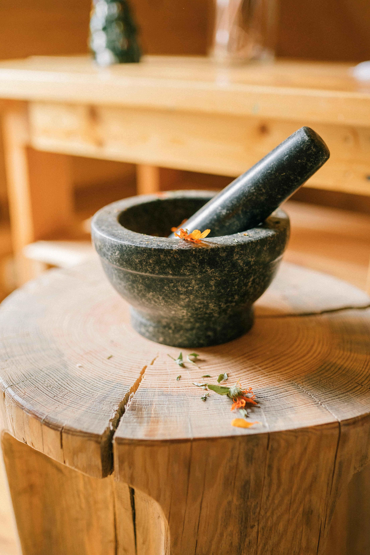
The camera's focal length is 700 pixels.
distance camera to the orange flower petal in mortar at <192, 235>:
18.7in
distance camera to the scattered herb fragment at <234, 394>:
18.2in
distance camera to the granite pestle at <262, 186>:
19.6in
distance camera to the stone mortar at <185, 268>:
18.3in
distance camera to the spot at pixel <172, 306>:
19.3in
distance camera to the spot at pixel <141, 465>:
17.1in
